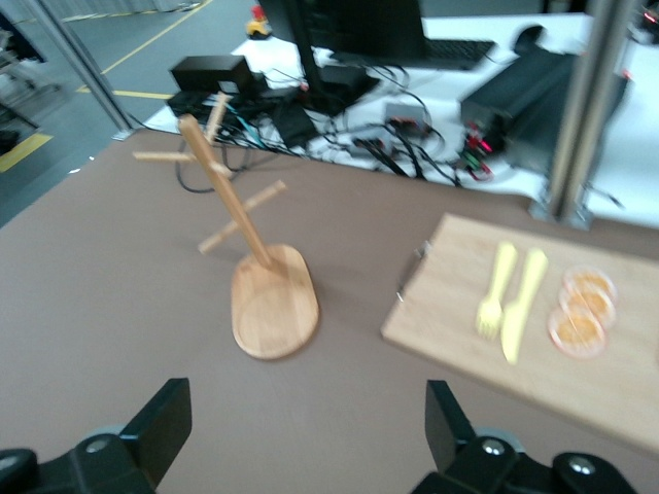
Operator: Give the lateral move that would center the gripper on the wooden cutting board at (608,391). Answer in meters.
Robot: Roughly 0.31 m to the right for the wooden cutting board at (608,391).
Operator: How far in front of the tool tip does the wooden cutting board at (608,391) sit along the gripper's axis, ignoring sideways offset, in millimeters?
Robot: That'd be 262 mm.
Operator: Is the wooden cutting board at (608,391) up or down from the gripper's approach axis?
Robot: In gripper coordinates, pointing straight at the wooden cutting board at (608,391) requires the gripper to move down.
